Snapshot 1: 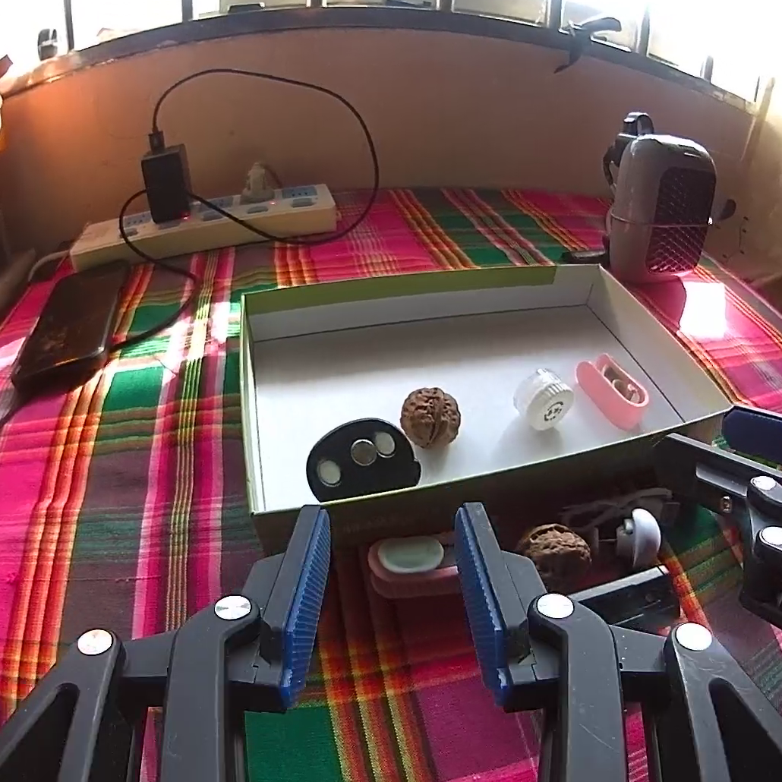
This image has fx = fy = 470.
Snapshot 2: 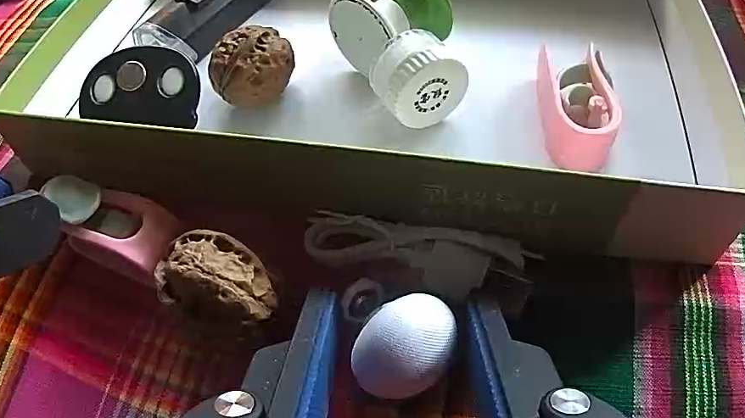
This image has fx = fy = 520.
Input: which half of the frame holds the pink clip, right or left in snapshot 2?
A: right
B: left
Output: A: right
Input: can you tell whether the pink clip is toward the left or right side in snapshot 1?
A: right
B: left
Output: A: right
